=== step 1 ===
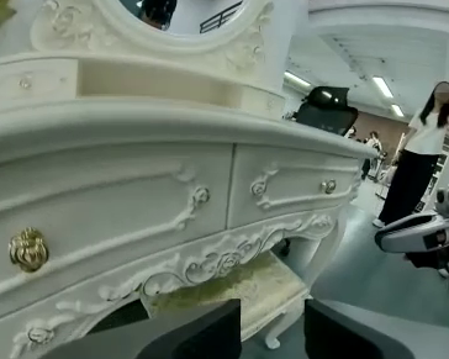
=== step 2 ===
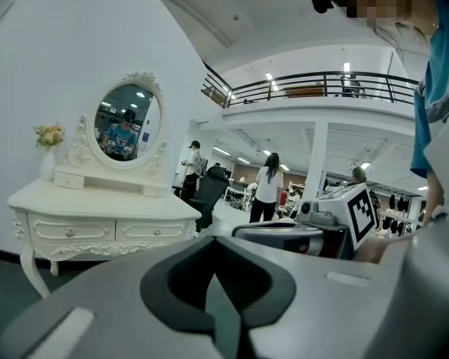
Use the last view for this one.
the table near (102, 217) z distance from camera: 37.8 centimeters
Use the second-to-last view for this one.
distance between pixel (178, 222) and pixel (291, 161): 17.6 centimeters
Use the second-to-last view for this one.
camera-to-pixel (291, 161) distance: 26.3 centimeters
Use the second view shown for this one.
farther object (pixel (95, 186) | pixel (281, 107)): pixel (281, 107)
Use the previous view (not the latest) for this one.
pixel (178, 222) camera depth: 20.2 centimeters
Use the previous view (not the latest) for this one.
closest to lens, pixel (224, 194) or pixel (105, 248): pixel (105, 248)
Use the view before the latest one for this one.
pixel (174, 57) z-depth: 47.1 centimeters
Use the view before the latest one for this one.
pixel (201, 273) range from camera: 23.9 centimeters
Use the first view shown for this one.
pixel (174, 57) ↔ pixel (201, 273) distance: 51.3 centimeters
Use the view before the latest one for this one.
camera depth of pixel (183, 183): 19.0 centimeters
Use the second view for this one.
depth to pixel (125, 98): 62.4 centimeters
